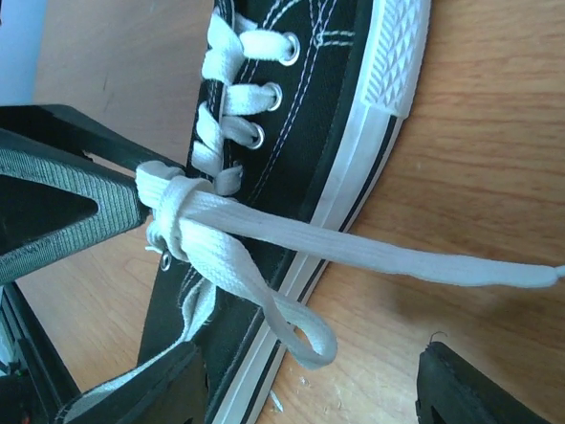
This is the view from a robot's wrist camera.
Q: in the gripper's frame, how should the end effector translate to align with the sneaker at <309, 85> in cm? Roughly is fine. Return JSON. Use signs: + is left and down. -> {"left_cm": 0, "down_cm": -6}
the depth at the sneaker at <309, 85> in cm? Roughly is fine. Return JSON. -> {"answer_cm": 12}
